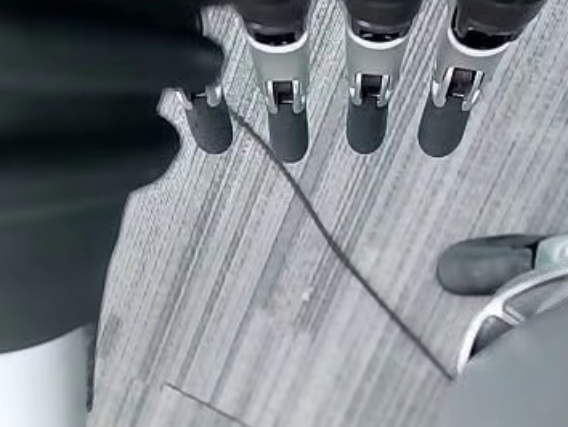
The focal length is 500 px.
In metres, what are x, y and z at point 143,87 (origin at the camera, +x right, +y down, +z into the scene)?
(-0.016, -0.014, 0.058)

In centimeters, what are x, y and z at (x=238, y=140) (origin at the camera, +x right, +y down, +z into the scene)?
(-5.9, -9.2, 64.9)

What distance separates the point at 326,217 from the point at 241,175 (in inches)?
4.81

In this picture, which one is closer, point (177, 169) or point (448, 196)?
point (448, 196)

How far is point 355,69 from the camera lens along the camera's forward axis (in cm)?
17.1

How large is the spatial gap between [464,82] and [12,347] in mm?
137

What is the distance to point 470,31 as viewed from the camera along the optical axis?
124mm

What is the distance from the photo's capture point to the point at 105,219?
6.6 cm

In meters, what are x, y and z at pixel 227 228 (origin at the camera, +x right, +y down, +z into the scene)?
(-0.075, 0.021, 0.651)

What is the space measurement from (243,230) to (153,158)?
0.583 m

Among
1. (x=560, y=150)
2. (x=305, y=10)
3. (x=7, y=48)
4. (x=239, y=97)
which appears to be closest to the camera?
(x=7, y=48)

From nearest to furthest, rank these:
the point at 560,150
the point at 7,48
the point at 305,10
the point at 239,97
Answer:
the point at 7,48 → the point at 305,10 → the point at 560,150 → the point at 239,97

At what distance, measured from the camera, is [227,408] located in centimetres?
64.9

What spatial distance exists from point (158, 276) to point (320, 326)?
23.0 centimetres

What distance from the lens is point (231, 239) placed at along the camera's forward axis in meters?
0.649

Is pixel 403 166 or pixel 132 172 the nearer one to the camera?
pixel 132 172

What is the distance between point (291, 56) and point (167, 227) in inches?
21.61

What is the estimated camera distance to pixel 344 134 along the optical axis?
617mm

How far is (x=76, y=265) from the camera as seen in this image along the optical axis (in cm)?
6.4

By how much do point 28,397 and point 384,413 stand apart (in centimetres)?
59.8

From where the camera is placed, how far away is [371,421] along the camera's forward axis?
60.6 cm

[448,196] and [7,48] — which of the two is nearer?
[7,48]

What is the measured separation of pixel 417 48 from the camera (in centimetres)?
59.9
